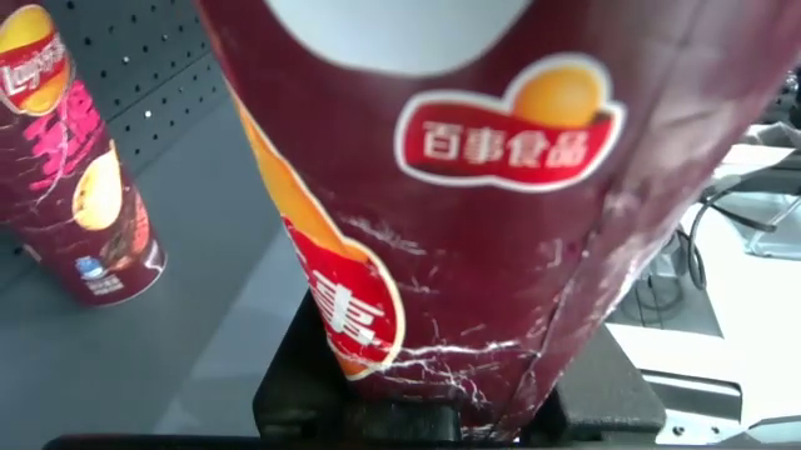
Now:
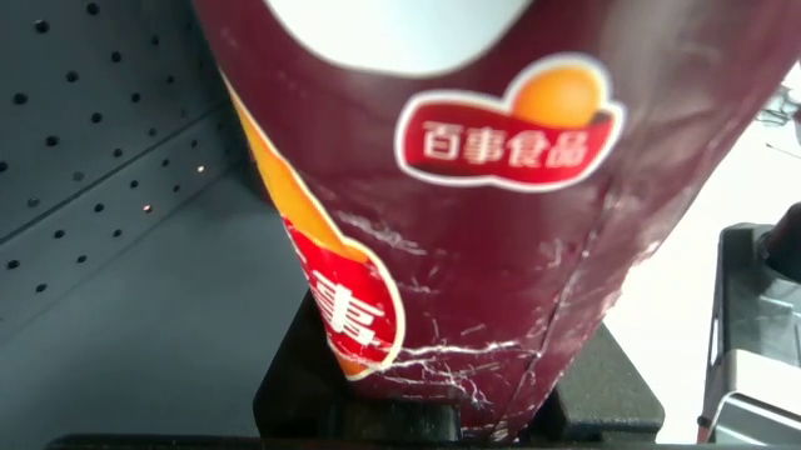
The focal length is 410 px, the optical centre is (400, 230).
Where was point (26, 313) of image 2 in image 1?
out of view
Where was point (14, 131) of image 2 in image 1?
out of view
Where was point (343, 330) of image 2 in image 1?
on the gripper
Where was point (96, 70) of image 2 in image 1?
out of view
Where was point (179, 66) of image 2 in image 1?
out of view
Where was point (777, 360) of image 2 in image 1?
[626, 325]
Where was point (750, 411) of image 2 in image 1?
hidden
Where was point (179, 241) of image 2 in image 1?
out of view
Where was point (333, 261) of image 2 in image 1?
on the gripper
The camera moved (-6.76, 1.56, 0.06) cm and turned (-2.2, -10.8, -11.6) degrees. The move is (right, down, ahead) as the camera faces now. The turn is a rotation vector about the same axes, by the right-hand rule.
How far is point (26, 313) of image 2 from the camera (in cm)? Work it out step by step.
Match in image 1: out of view, so can't triangulate
Depth ~ 23.0 cm
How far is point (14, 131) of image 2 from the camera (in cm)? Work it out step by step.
Match in image 1: out of view, so can't triangulate
Depth ~ 19.3 cm
